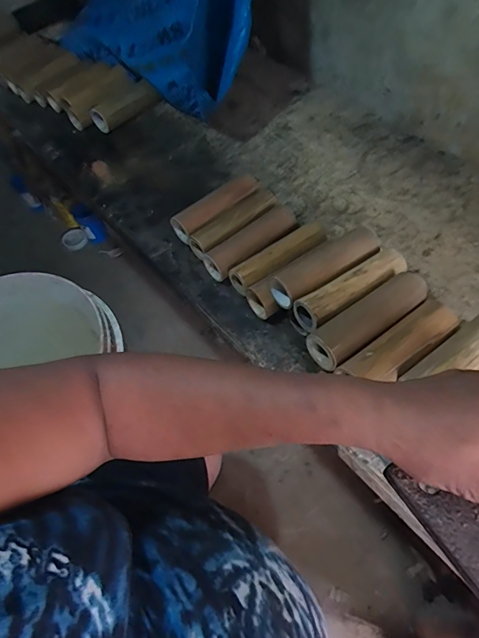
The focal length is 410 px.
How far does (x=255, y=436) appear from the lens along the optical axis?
1.007 ft

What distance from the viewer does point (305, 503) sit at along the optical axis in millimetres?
1011

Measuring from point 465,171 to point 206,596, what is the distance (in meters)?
0.924

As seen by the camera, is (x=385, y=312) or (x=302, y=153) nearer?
(x=385, y=312)

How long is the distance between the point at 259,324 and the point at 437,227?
16.24 inches

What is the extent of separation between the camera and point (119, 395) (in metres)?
0.311

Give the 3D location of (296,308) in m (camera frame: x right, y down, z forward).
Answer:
(0.082, -0.015, 0.590)

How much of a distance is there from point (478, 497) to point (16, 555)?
27.6 centimetres

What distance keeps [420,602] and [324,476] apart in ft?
1.023

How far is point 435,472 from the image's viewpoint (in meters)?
0.264

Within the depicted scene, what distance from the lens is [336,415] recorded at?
0.279 m

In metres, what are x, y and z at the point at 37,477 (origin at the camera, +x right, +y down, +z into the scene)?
(-0.134, 0.104, 0.269)

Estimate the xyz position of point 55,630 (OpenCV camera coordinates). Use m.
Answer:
(-0.097, 0.163, 0.214)

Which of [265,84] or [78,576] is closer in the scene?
[78,576]

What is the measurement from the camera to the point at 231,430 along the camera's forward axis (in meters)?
0.311

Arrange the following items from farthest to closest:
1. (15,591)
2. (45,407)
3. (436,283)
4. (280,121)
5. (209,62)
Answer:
(280,121) → (209,62) → (436,283) → (45,407) → (15,591)

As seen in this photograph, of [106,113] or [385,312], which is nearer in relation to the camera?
[385,312]

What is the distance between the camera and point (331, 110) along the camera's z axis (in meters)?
1.010

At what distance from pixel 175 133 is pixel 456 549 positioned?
95.3 centimetres

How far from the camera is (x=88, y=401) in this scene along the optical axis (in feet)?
0.997

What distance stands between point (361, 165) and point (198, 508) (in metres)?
0.782

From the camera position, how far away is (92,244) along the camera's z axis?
4.967ft

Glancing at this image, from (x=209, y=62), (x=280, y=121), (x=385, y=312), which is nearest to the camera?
(x=385, y=312)
